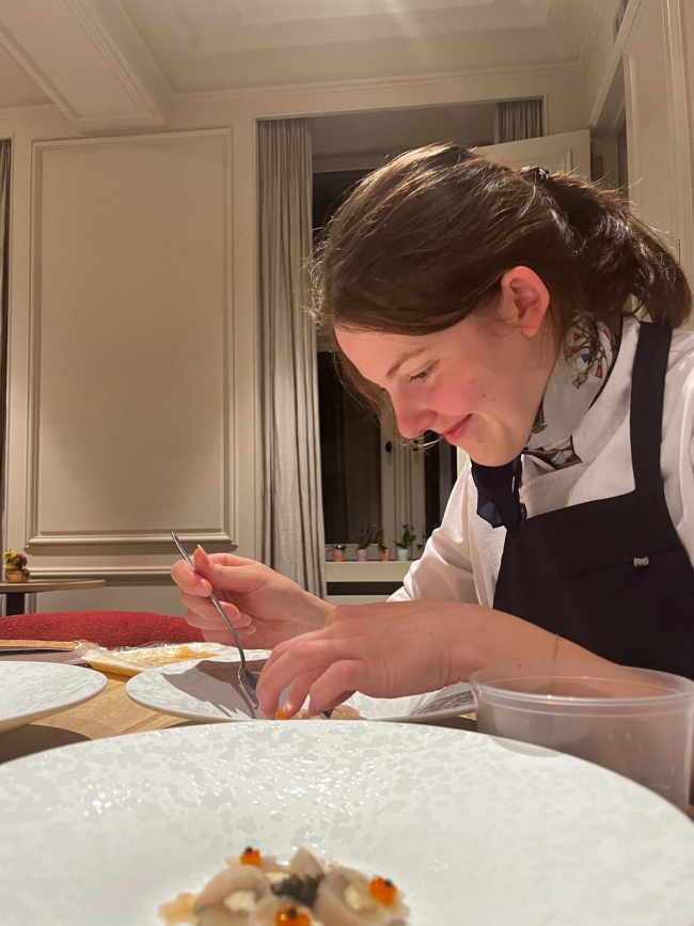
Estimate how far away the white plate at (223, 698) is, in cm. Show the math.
Endpoints: (126, 687), (471, 689)
True span ≈ 32.2 cm
Apparent span = √((471 - 126)² + (689 - 687)²) = 345 px
Focal length ≈ 730 px
Depth = focal length × true span / apparent span = 730 × 32.2 / 345 = 68.1 cm
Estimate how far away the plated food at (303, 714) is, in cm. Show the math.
Endpoints: (277, 713), (359, 713)
True span ≈ 7.6 cm
Apparent span = 359 - 277 = 82 px
Depth = focal length × true span / apparent span = 730 × 7.6 / 82 = 67.7 cm
